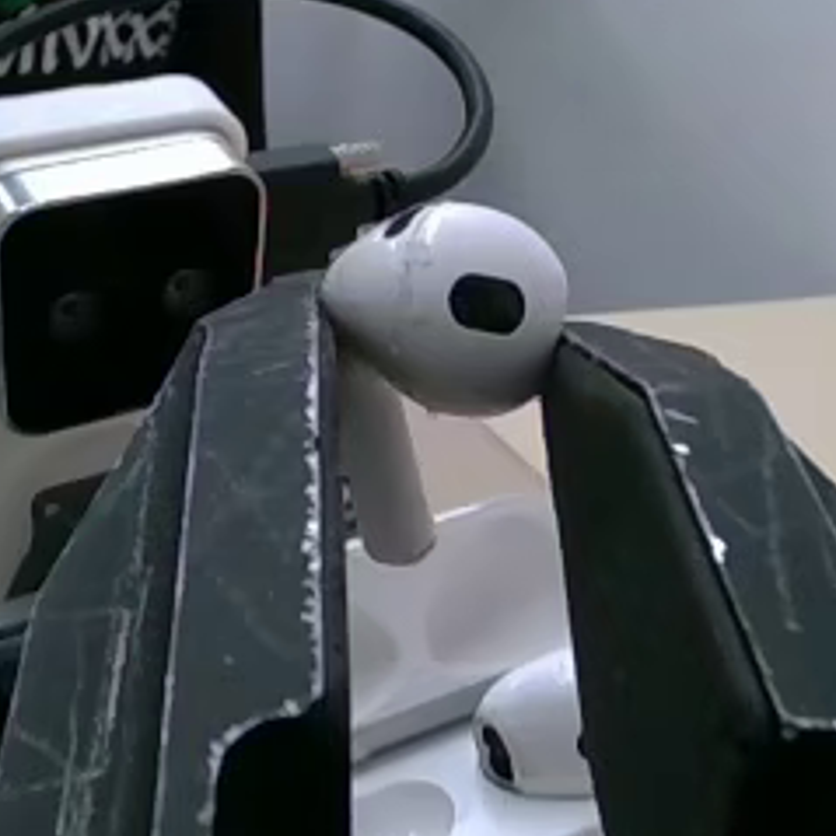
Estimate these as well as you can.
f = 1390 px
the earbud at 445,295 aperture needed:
1.7 centimeters
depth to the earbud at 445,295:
9.9 centimeters
